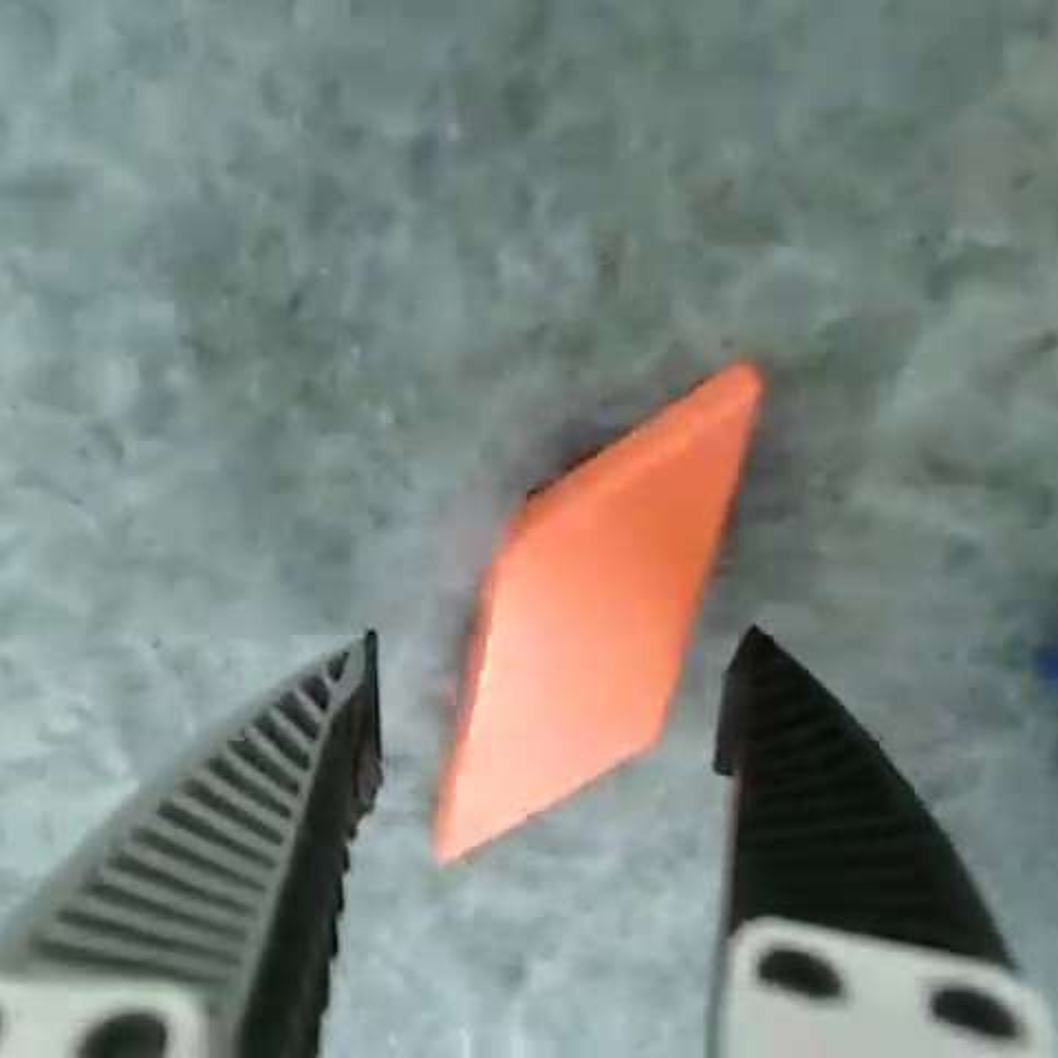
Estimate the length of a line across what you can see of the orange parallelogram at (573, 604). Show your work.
Actual size ≈ 2.5 cm
Endpoints: (485, 577), (691, 642)
Size in pixels = √((691 − 485)² + (642 − 577)²) = 216 px
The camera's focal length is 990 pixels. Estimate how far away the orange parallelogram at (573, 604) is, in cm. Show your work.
Depth = focal length × actual size ÷ size in pixels = 990 × 2.5 ÷ 216 = 11.5 cm
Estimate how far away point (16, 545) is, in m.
0.120
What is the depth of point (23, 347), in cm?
11.1
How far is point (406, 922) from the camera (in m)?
0.146
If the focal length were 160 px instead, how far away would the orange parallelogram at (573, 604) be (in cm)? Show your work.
Depth = focal length × actual size ÷ size in pixels = 160 × 2.5 ÷ 216 = 1.9 cm
